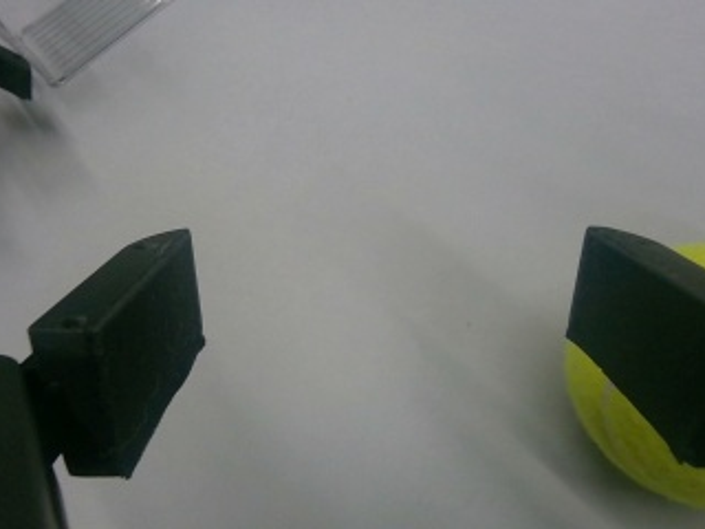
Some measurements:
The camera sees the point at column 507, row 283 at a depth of 18.2 cm.
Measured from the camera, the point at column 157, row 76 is 30.4 cm away.
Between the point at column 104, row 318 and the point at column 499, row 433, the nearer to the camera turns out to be the point at column 104, row 318.
